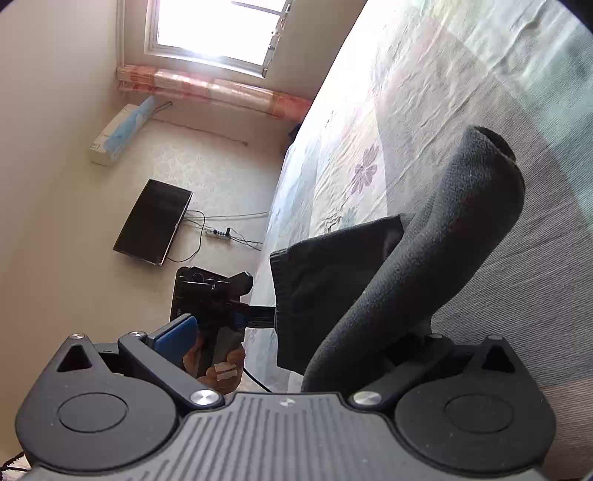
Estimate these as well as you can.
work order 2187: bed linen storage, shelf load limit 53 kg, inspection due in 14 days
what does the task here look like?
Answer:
folding or handling dark cloth on a bed
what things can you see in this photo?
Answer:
there's a bed with a patterned sheet, dark grey fabric, a wall-mounted tv, an air conditioner, a window with a curtain, a power strip, and a hand holding a second gripper device.
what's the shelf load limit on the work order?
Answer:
the shelf load limit is 53 kg.
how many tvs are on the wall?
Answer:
there's one tv on the wall.
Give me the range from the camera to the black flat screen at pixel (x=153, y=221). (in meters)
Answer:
Looking through the camera, the black flat screen at pixel (x=153, y=221) is about 2.03 metres away.
